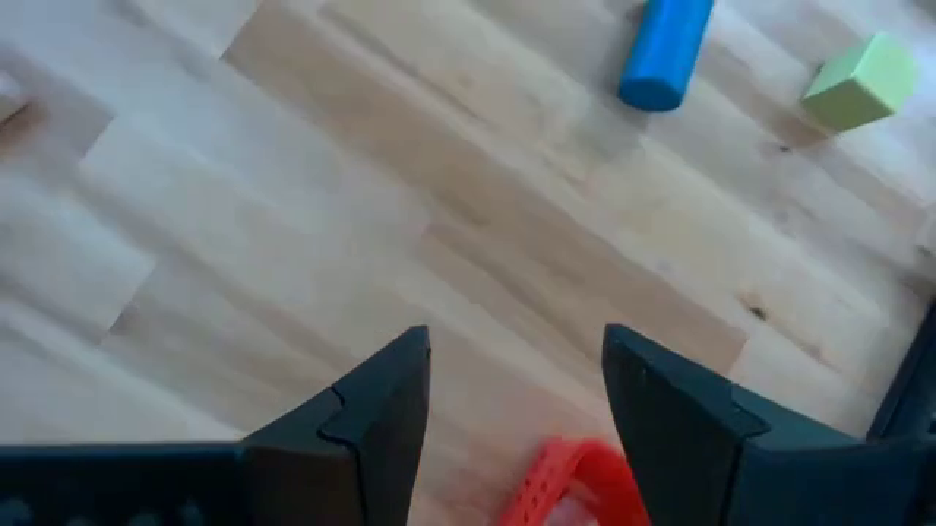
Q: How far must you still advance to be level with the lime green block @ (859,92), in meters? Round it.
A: 0.15 m
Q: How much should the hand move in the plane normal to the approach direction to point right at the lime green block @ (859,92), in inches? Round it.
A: Right by 7 in, up by 2 in
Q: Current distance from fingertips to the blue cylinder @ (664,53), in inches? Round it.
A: 7 in
